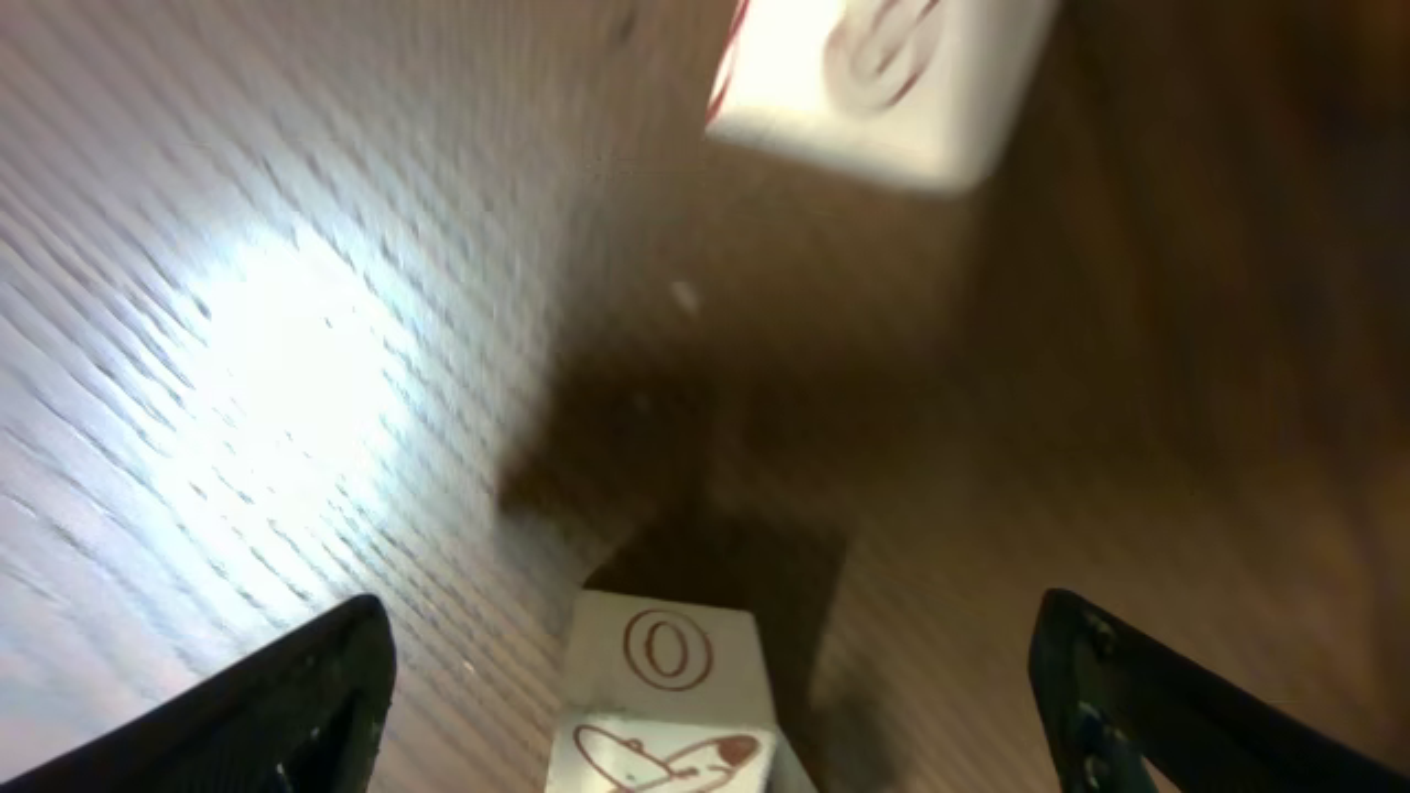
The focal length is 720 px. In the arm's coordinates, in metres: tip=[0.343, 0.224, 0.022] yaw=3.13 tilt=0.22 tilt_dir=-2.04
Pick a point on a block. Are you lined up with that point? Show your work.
Block: at (668, 730)
Spot straight below the gripper: (681, 557)
Error right in the image ~ -0.004 m
Error up in the image ~ -0.011 m
Image right, in the arm's axes = (cos(yaw), sin(yaw)) = (cos(3.13), sin(3.13)) = (-1.000, 0.012)
Image up, in the arm's axes = (-sin(yaw), cos(yaw)) = (-0.012, -1.000)
Move = error right * image right + error up * image up = -0.004 * (-1.000, 0.012) + (-0.011) * (-0.012, -1.000) = (0.004, 0.011) m
Goal = tip + move = (0.343, 0.224) + (0.004, 0.011) = (0.347, 0.235) m
Distance to move = sqrt(0.004**2 + 0.011**2) = 0.012 m
Lined up (within 0.02 m)? 0.012 < 0.02, so yes
